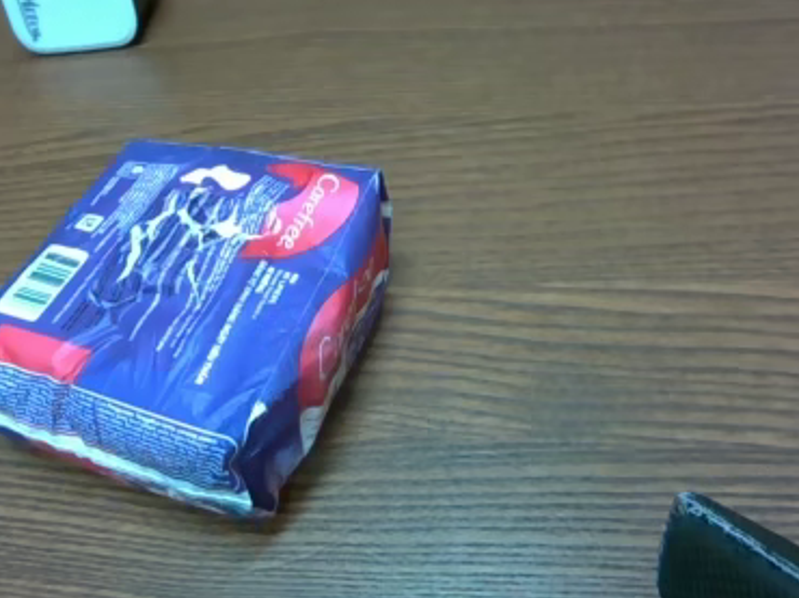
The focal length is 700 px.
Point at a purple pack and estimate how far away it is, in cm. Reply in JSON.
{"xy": [158, 350], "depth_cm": 21.6}
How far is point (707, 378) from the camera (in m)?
0.248
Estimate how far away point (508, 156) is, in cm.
34.6
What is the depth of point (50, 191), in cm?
37.6
